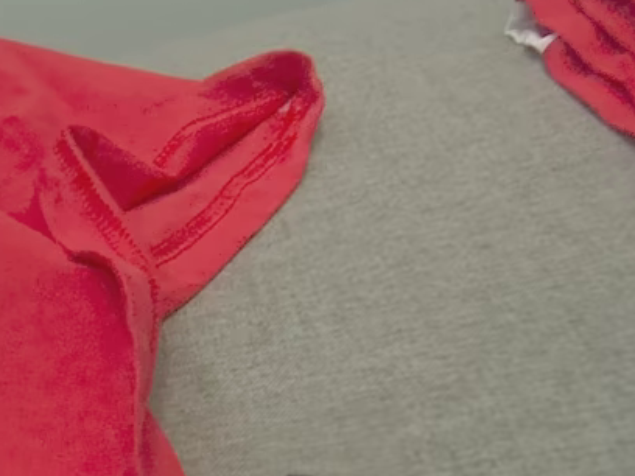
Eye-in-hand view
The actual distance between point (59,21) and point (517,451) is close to 63.3 cm.
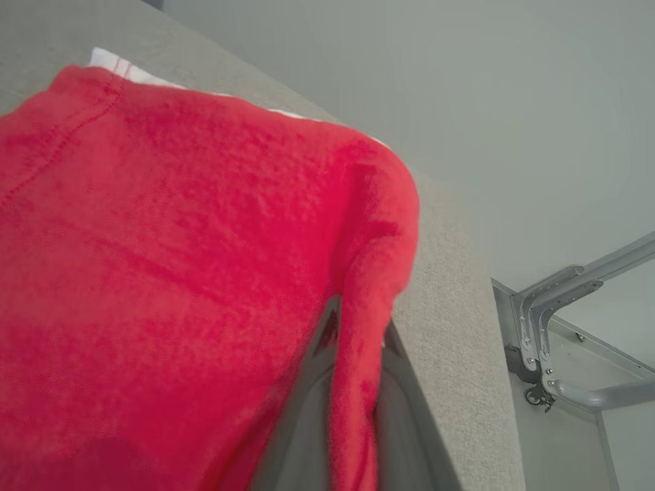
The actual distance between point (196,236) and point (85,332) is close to 4.3 cm.
